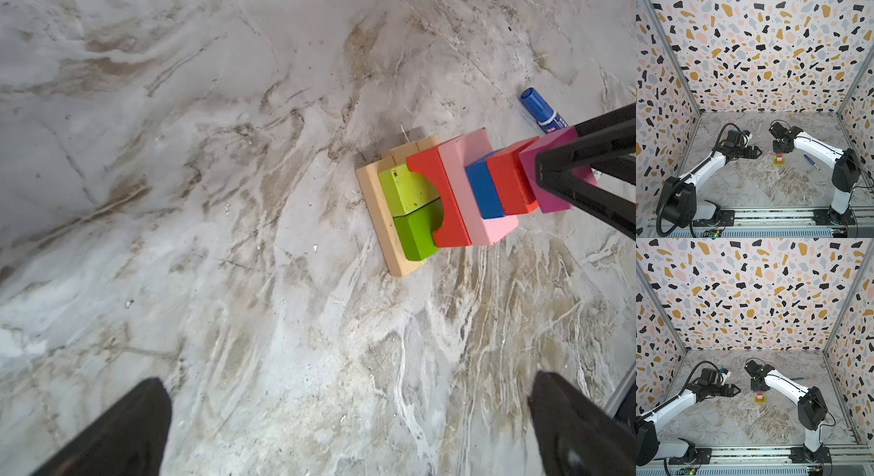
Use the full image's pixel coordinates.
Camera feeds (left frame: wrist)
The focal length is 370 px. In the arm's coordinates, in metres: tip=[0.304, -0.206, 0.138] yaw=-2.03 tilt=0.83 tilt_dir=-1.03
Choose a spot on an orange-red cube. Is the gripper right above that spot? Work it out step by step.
Orange-red cube: at (511, 179)
Spot straight below the gripper: (228, 334)
Error right in the image ≈ 0.110 m
Error up in the image ≈ 0.072 m
Image right, in the arm's axes = (cos(yaw), sin(yaw)) = (cos(-2.03), sin(-2.03)) = (-0.443, -0.896)
Image up, in the arm's axes = (-sin(yaw), cos(yaw)) = (0.896, -0.443)
Move = error right × image right + error up × image up = 0.110 × (-0.443, -0.896) + 0.072 × (0.896, -0.443) = (0.016, -0.130) m
Goal = tip + move = (0.304, -0.206) + (0.016, -0.130) = (0.320, -0.336) m
Length of the move = √(0.016² + (-0.130)²) = 0.131 m
Lined up (within 0.02 m)? 0.131 ≥ 0.02, so no
